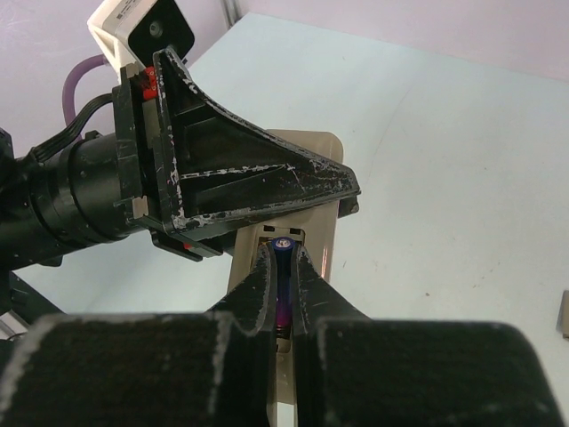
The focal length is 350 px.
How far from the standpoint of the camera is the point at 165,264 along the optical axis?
47.8 centimetres

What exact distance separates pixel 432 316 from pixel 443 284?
0.141 feet

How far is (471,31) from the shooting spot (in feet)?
1.89

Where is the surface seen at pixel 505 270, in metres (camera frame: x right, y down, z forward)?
(0.263, 0.067, 0.418)

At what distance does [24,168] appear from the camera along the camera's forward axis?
7.10 inches

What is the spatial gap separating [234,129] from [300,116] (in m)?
0.45

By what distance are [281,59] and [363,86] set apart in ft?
0.60

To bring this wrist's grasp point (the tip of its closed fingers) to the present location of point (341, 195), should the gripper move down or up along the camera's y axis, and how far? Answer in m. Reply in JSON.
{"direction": "up", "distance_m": 0.026}

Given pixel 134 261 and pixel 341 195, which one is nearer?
pixel 341 195

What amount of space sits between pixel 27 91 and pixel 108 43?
44.8 centimetres

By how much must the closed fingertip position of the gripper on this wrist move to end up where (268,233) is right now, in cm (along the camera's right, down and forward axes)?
(-0.9, -0.8, 2.0)

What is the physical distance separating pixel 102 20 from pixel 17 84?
1.460 feet

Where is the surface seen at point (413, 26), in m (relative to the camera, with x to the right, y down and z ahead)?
(0.226, -0.341, 0.619)

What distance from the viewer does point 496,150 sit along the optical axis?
51.1 cm

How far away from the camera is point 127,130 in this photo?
16.5cm

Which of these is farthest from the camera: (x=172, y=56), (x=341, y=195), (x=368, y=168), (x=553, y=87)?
(x=553, y=87)

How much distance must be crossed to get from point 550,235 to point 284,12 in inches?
25.33

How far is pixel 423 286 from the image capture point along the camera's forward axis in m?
0.42

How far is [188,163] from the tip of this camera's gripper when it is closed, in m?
0.07

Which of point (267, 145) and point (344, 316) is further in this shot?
point (267, 145)

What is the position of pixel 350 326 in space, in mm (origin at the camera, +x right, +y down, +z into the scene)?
(6, 11, 34)

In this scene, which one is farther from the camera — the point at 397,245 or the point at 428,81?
the point at 428,81

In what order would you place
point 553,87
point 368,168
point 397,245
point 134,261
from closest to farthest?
1. point 397,245
2. point 134,261
3. point 368,168
4. point 553,87

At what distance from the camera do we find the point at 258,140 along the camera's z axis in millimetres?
170

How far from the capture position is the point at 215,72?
2.278 ft

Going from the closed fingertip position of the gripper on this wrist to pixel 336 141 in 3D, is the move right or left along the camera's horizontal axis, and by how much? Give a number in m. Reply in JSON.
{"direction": "right", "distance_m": 0.026}

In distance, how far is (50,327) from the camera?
3.4cm
